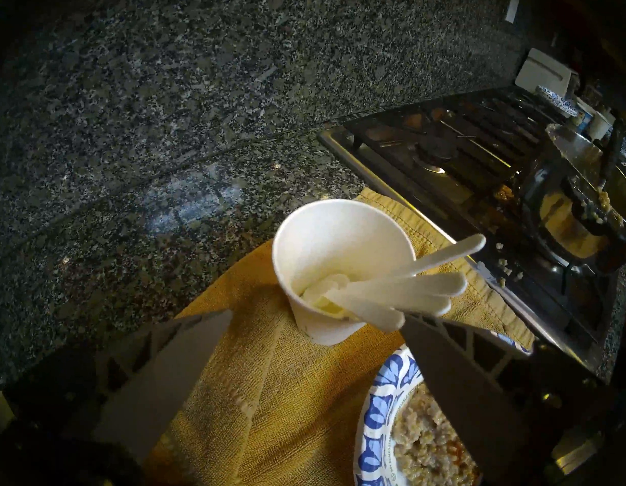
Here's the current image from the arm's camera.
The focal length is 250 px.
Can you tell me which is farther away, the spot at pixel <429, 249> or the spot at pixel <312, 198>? the spot at pixel <312, 198>
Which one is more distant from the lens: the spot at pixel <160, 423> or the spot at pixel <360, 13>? the spot at pixel <360, 13>
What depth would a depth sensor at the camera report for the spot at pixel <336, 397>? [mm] 190 mm
